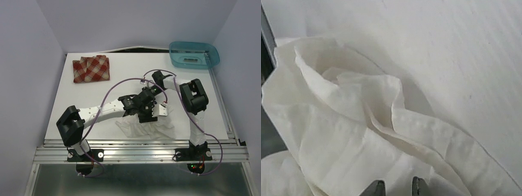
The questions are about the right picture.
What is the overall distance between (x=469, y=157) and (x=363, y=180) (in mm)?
55

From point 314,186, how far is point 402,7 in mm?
103

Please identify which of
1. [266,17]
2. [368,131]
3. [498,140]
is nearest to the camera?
[498,140]

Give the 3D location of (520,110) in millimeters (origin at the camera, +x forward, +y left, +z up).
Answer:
(115, -45, -4)

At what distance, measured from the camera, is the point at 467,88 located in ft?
0.448

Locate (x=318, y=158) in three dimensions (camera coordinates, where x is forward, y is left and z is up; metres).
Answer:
(0.177, 0.038, -0.032)

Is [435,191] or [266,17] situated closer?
[435,191]

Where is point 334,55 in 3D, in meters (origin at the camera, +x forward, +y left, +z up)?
(0.212, 0.034, 0.025)

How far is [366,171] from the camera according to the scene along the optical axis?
164 millimetres

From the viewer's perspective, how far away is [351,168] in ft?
0.551

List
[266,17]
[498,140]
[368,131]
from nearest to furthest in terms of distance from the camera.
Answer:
1. [498,140]
2. [368,131]
3. [266,17]

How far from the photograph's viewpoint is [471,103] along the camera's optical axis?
0.446ft

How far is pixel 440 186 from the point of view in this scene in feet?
0.461

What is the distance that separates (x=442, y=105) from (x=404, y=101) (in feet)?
0.104

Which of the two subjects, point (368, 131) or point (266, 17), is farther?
point (266, 17)

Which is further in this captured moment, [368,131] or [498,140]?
[368,131]

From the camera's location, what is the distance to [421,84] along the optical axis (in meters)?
0.164

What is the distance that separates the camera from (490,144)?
13.1cm

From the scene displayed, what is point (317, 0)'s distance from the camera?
25.7 centimetres

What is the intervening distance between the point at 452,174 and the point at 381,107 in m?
0.054

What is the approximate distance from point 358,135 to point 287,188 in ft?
0.271

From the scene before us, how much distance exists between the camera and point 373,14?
7.53 inches

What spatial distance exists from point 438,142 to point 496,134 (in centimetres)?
3.0
